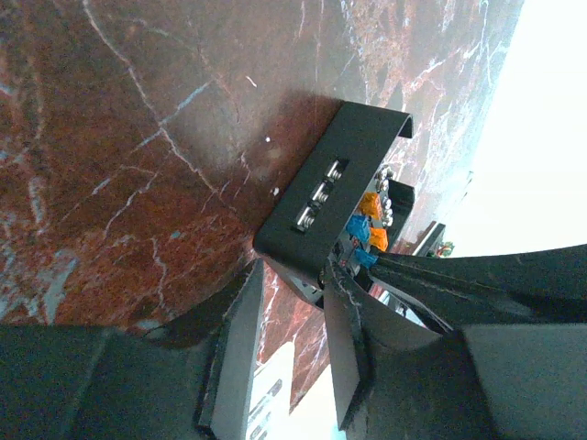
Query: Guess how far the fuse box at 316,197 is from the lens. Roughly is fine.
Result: Roughly 15cm.
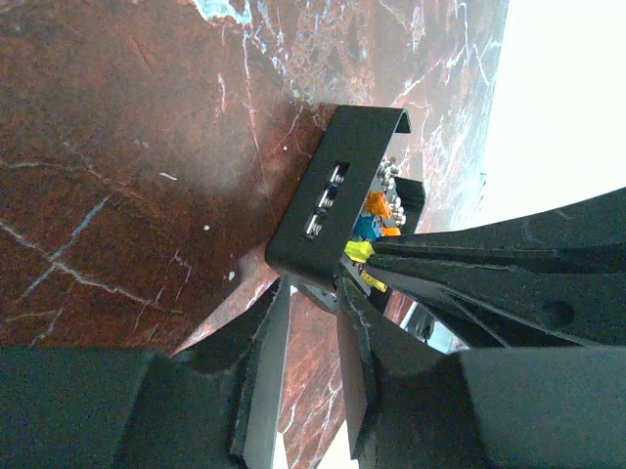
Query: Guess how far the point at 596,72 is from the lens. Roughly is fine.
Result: Roughly 53cm.
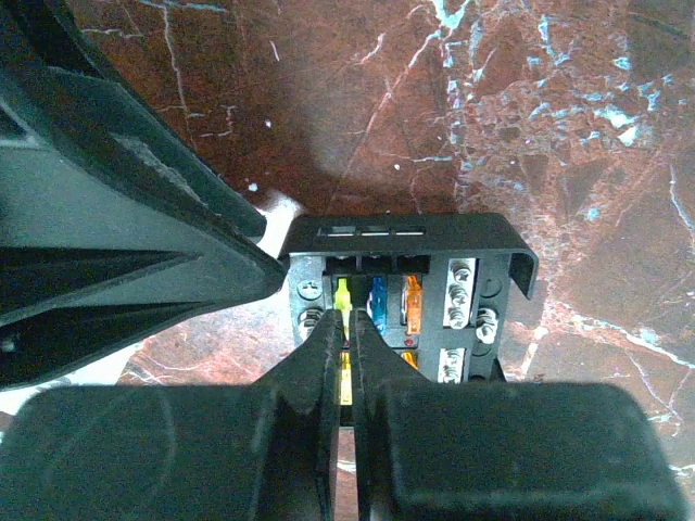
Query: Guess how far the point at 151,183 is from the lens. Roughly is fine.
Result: Roughly 9cm.
